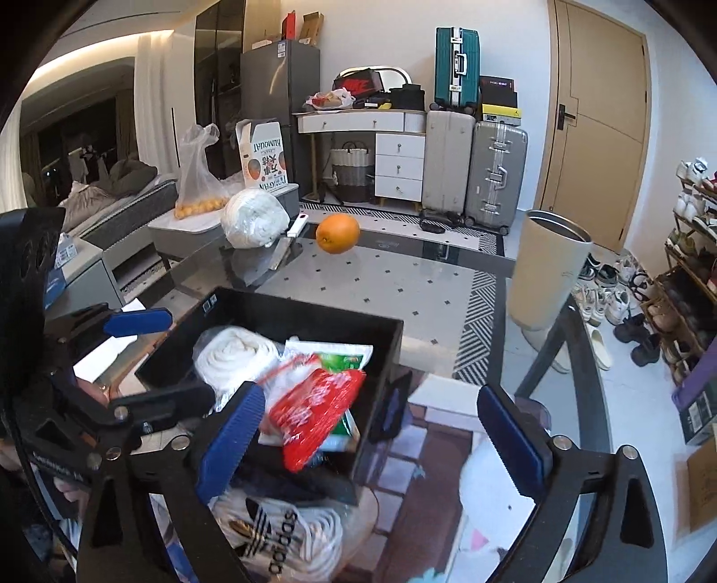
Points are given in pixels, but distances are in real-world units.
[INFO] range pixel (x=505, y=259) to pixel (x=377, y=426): 0.411 m
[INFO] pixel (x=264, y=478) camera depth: 0.154 m
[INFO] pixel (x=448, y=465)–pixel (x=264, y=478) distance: 0.134 m
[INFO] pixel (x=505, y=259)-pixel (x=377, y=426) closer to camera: pixel (x=377, y=426)
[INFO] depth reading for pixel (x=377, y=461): 0.184 m
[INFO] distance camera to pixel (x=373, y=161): 1.821 m
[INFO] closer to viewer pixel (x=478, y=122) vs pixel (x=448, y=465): pixel (x=448, y=465)
